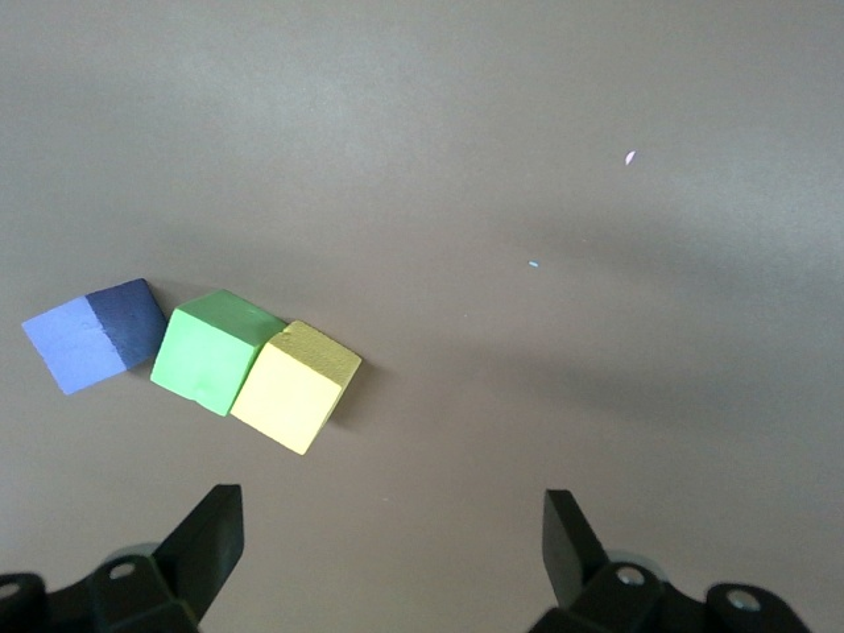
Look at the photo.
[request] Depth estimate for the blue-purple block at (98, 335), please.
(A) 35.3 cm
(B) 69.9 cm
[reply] A
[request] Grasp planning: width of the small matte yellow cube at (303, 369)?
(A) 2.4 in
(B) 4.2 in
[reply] A
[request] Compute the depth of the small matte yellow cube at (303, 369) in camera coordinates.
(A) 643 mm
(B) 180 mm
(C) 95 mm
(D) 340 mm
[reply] D
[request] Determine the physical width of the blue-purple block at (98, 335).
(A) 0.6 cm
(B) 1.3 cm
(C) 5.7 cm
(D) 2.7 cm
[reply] C
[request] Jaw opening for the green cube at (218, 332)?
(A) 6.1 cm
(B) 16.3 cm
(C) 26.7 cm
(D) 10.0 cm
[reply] A
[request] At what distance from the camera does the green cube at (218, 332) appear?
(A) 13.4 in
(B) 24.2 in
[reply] A
